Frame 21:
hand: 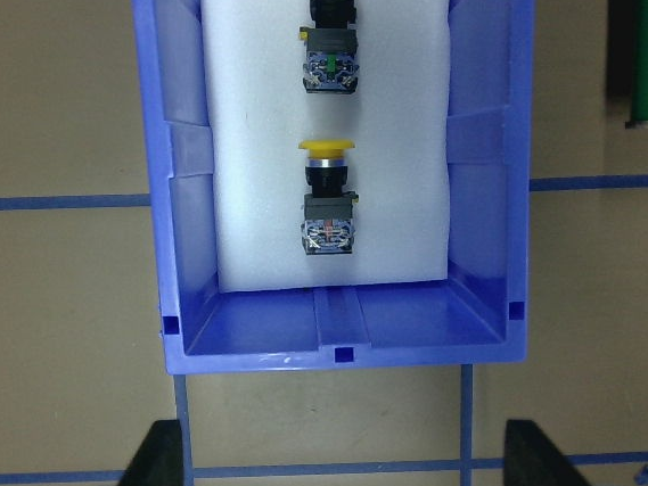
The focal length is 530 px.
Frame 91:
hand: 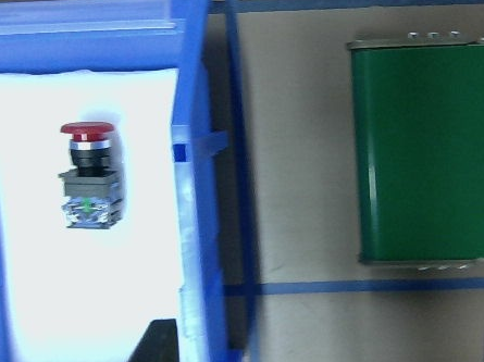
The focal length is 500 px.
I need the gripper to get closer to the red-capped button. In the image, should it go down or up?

Up

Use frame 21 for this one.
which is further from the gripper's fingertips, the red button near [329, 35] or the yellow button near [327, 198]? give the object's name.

The red button

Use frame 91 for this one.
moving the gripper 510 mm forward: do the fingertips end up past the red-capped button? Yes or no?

Yes

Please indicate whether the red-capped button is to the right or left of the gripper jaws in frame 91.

Left

